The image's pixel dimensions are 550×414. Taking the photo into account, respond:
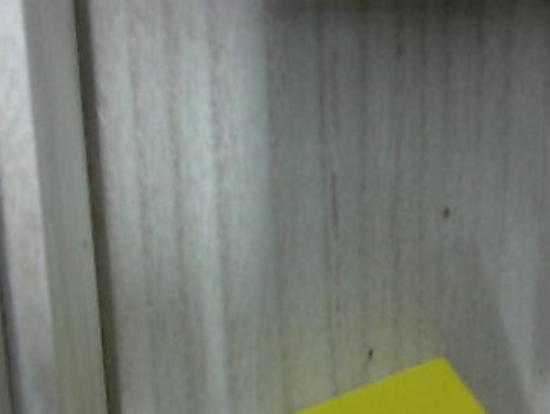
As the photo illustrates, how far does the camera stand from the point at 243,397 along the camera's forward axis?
7.44 inches

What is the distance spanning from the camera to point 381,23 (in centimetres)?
18.2

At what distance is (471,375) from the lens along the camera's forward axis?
0.190 meters

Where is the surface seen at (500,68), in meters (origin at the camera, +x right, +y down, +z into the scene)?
(0.051, -0.031, 0.183)

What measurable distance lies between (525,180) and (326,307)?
5.5 cm

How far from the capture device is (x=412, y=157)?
0.185m

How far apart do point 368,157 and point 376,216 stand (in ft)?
0.045

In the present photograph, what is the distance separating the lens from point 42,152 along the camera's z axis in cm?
15.0

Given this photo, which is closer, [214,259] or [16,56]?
[16,56]

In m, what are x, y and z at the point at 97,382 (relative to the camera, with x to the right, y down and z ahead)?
(-0.040, 0.039, 0.179)

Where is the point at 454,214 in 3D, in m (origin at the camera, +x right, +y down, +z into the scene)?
(0.042, 0.002, 0.186)

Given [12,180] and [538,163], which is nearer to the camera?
[12,180]

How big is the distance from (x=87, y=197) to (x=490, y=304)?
0.318ft

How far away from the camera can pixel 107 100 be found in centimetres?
18.1

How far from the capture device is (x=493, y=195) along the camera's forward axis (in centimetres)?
18.6

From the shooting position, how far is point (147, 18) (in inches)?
7.09

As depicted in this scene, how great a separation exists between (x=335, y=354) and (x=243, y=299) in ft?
0.084

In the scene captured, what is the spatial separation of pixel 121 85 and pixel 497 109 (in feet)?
0.278

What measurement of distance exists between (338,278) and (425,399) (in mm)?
35

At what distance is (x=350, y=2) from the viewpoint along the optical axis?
18.1cm

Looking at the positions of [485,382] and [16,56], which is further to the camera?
[485,382]
